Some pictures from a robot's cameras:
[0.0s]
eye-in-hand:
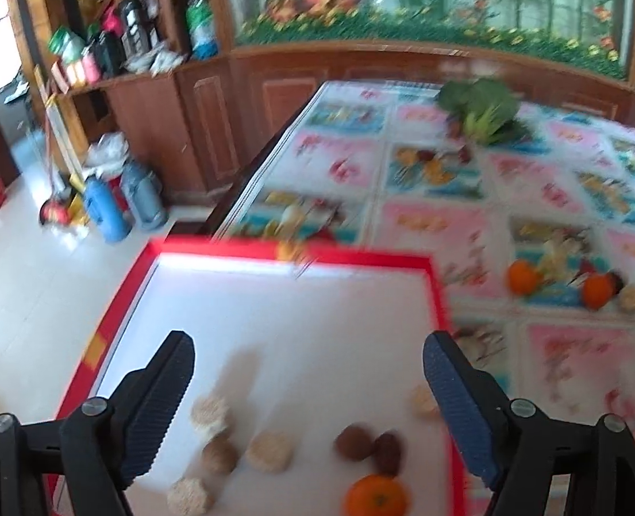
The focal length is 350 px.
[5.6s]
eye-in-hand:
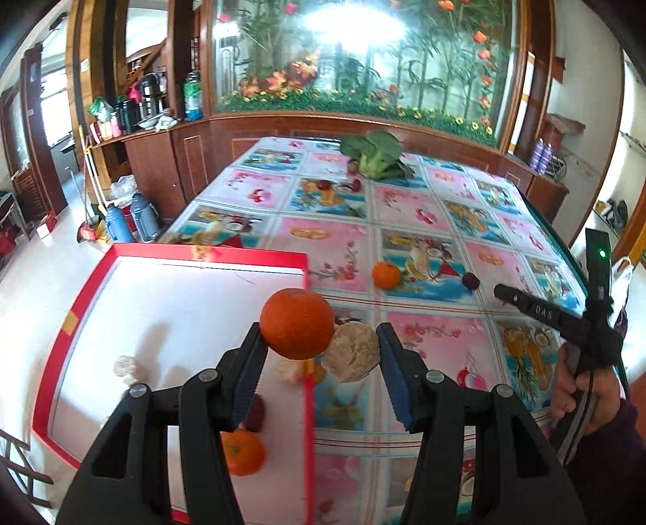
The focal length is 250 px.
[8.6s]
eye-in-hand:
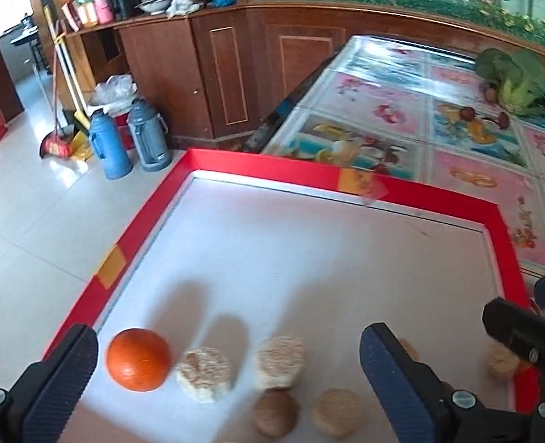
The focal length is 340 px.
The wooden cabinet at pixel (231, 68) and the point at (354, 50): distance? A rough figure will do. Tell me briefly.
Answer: Approximately 98cm.
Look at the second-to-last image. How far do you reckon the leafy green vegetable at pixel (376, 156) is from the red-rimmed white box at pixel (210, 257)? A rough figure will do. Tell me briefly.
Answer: About 37cm.
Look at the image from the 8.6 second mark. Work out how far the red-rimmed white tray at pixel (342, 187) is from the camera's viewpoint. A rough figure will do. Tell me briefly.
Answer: Estimated at 26cm.
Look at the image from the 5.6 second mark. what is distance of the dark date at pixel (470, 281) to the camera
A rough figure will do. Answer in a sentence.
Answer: The dark date at pixel (470, 281) sits about 27cm away.
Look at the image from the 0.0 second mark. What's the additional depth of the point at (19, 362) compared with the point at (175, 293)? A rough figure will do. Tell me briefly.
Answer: About 74cm.
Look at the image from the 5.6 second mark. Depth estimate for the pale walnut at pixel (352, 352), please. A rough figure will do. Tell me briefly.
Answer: 10cm, roughly.
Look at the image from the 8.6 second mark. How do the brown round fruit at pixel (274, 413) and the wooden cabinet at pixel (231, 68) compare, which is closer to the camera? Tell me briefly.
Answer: The brown round fruit.
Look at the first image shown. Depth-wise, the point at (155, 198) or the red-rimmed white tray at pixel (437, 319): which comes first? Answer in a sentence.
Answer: The red-rimmed white tray at pixel (437, 319) is the nearer one.
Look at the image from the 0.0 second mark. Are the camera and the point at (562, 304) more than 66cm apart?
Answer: No.
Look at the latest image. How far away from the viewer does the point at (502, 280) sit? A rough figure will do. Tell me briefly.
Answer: About 20cm.
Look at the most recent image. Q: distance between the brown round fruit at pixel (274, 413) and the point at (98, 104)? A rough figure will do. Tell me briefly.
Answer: About 185cm apart.
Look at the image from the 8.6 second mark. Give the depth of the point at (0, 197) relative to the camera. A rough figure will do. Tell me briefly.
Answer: Maybe 156cm.
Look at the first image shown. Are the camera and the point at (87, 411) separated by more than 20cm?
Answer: No.
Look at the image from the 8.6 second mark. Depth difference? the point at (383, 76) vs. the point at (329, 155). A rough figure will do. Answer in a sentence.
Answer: It's 15cm deeper.
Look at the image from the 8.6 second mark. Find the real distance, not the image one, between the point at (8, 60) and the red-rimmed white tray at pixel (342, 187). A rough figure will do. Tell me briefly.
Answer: Just about 436cm.
